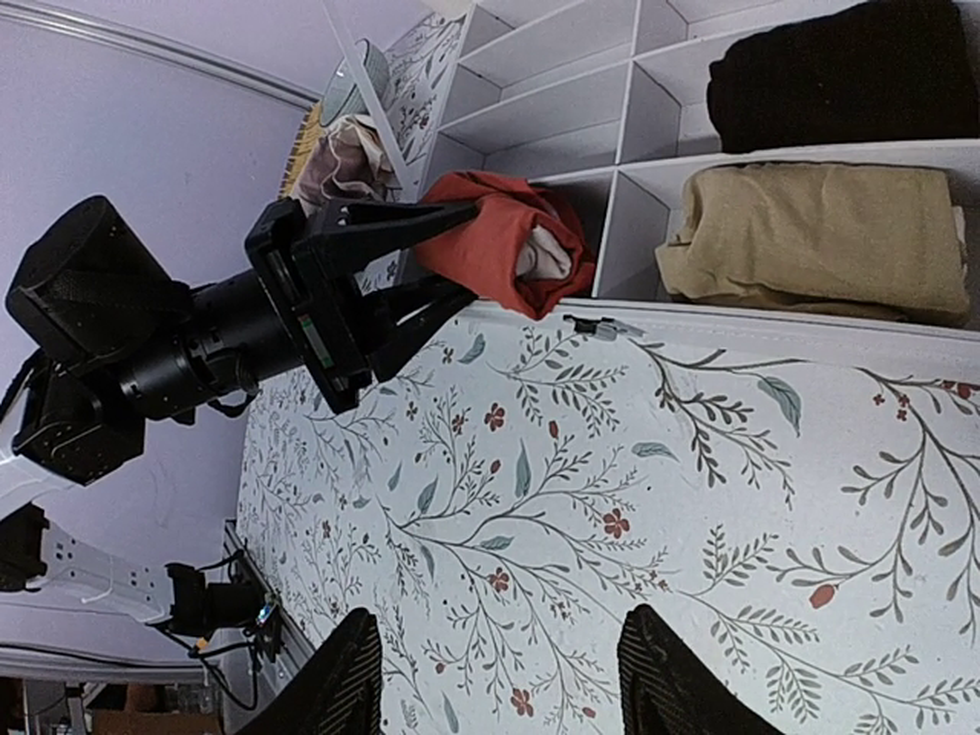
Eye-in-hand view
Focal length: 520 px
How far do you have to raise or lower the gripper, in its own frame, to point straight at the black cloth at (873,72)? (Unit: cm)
12.0 cm up
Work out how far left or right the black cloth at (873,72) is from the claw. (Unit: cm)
11.6 cm to the right
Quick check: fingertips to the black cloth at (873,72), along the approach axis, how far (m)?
0.077 m
